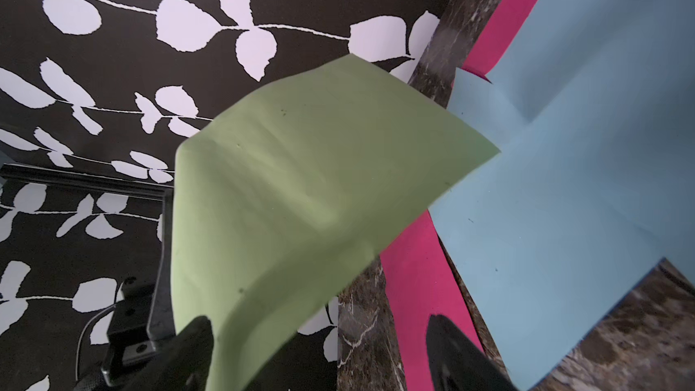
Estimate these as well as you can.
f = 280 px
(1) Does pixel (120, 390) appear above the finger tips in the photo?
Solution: No.
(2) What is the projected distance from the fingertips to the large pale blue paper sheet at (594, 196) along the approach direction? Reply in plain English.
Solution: The fingertips would come level with the large pale blue paper sheet at (594, 196) after a forward move of 6.3 centimetres.
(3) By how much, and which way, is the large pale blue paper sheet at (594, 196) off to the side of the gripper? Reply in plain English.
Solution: The sideways correction needed to align the end effector with the large pale blue paper sheet at (594, 196) is 14.6 centimetres to the right.
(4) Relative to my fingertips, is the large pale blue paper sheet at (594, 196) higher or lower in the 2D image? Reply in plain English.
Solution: The large pale blue paper sheet at (594, 196) is higher in the 2D image.
